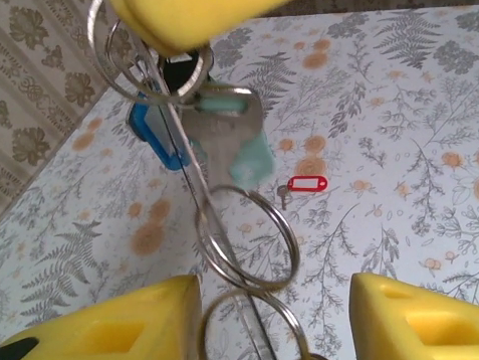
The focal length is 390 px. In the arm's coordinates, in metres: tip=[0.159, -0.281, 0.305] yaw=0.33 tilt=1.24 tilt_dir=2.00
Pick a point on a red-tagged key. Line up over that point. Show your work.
Red-tagged key: pixel (306, 184)
Spot straight below the gripper: below the image
Gap right in the image ≈ -0.037 m
Gap up in the image ≈ 0.257 m
Image right, in the arm's axes = (cos(yaw), sin(yaw)) = (cos(0.33), sin(0.33)) = (0.946, 0.324)
Image up, in the arm's axes = (-sin(yaw), cos(yaw)) = (-0.324, 0.946)
Move = gap right · image right + gap up · image up = -0.037 · (0.946, 0.324) + 0.257 · (-0.324, 0.946) = (-0.118, 0.231) m
Goal = tip + move = (0.159, -0.281) + (-0.118, 0.231) = (0.041, -0.050) m
Distance to move = √((-0.118)² + 0.231²) = 0.259 m
Lined up before moving (within 0.02 m)? 0.259 ≥ 0.02, so no
